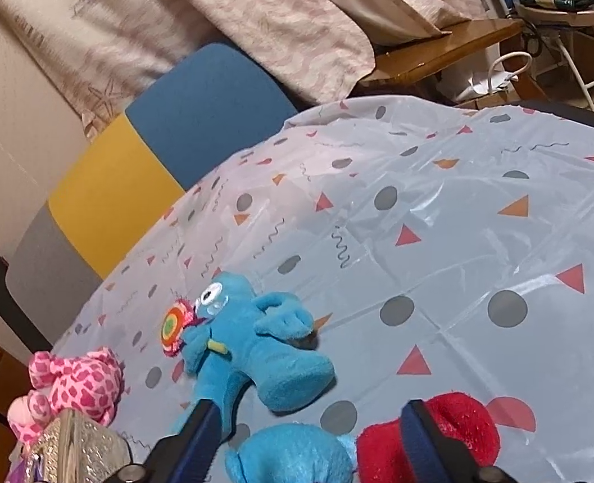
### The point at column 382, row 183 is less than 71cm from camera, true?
yes

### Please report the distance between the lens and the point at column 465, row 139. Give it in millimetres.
394mm

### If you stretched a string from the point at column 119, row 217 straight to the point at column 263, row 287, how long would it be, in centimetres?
70.3cm

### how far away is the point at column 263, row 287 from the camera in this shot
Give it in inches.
15.9in

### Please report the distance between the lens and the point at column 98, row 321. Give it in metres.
0.658m

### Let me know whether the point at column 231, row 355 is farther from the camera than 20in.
no

